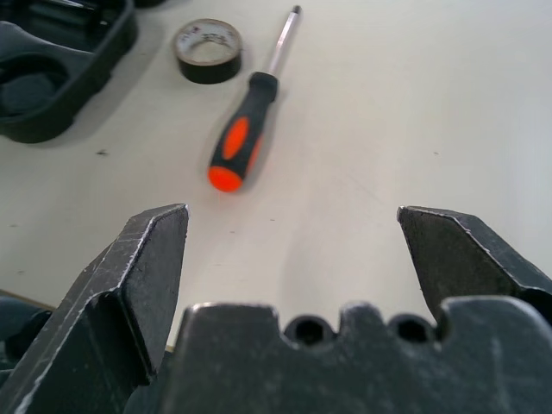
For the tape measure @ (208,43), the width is 4.9cm.
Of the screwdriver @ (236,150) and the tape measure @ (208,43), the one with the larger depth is the tape measure.
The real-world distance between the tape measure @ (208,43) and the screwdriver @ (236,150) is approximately 11.4cm.
